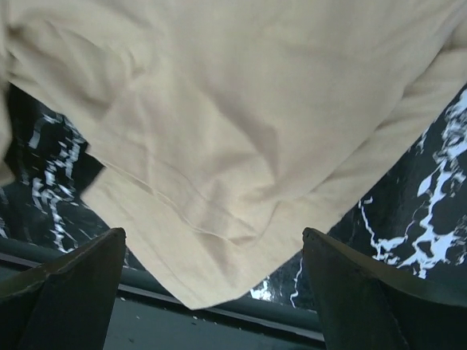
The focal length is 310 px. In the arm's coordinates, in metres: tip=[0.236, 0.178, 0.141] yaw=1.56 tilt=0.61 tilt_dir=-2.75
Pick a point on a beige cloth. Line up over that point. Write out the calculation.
Beige cloth: pixel (241, 119)
Going straight down, the gripper lands at: (251, 174)
Offset right in the image ≈ -0.009 m
Offset up in the image ≈ 0.044 m
Image right, in the arm's axes = (cos(yaw), sin(yaw)) = (cos(1.56), sin(1.56)) = (0.011, 1.000)
Image up, in the arm's axes = (-sin(yaw), cos(yaw)) = (-1.000, 0.011)
Move = offset right · image right + offset up · image up = -0.009 · (0.011, 1.000) + 0.044 · (-1.000, 0.011) = (-0.044, -0.009) m
Goal = tip + move = (0.236, 0.178) + (-0.044, -0.009) = (0.192, 0.169) m
Length of the move = √((-0.044)² + (-0.009)²) = 0.045 m
Lined up already (within 0.02 m)? 0.045 ≥ 0.02, so no
